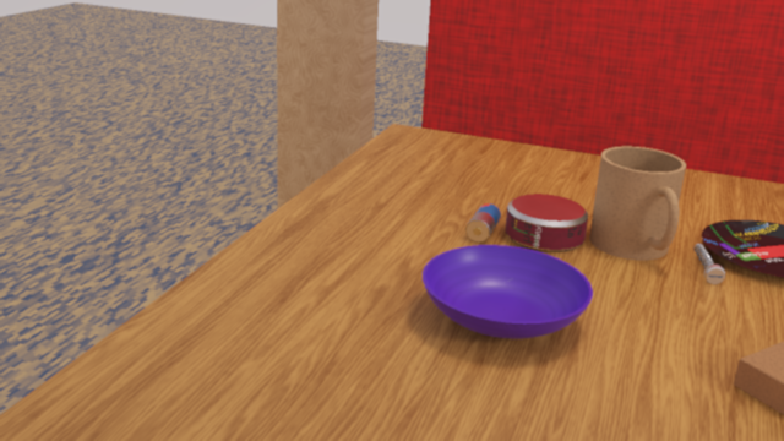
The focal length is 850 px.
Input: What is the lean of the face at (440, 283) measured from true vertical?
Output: 44 deg
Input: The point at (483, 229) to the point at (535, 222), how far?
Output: 55 millimetres
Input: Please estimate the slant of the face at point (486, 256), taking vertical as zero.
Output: 29 deg
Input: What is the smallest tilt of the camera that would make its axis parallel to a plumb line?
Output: 67 deg
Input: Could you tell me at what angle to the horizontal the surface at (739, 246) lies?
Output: 0 deg
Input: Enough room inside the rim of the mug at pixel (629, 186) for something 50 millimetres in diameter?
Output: yes
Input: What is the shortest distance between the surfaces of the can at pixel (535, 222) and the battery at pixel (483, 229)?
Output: 7 millimetres
